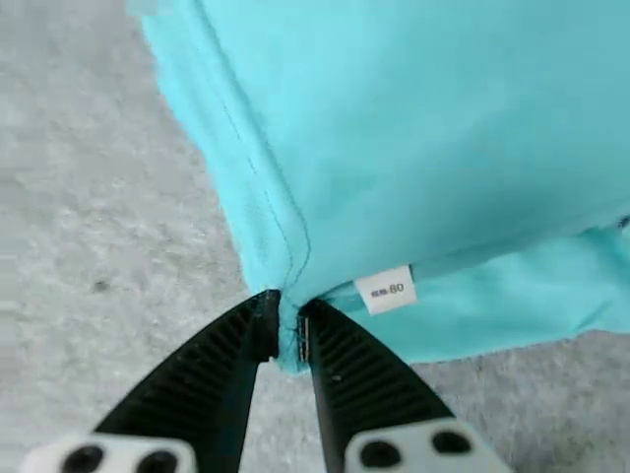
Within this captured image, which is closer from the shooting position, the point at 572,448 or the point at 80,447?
the point at 80,447

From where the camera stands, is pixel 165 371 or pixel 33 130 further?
pixel 33 130

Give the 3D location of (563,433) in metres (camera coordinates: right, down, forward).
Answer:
(0.122, 0.094, 0.210)

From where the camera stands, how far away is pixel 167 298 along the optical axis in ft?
0.614

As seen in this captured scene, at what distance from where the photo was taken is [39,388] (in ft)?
0.677

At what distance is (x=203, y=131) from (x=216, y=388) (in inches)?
3.51

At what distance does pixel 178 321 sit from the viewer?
0.191 m

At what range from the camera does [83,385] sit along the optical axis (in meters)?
0.205

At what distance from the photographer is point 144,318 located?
0.191 m

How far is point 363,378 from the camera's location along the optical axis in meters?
0.094

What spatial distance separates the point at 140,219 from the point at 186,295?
37mm

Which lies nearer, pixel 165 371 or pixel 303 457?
pixel 165 371

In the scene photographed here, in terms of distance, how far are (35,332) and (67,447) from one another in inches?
5.72

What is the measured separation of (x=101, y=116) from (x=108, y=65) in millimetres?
18

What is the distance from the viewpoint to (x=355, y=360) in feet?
0.327

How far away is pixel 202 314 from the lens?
19.0cm

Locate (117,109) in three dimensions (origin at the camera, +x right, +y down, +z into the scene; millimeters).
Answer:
(-65, -43, 159)
